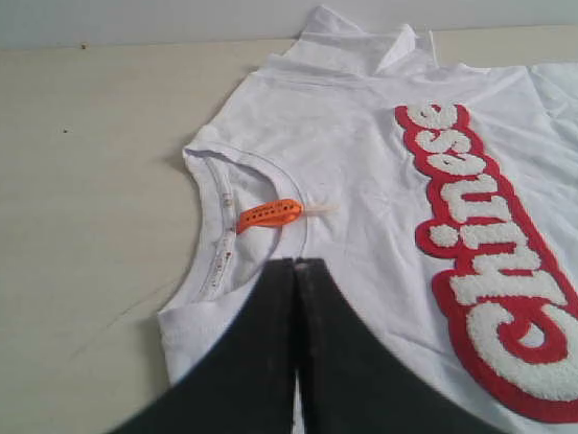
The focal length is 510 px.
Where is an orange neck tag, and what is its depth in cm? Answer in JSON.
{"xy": [273, 214], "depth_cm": 37.2}
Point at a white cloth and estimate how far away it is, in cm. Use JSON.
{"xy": [309, 131], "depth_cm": 48.4}
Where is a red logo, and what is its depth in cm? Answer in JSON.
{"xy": [524, 337], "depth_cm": 29.4}
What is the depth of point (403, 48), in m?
0.63
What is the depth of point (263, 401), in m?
0.07
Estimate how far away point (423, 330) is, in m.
0.30
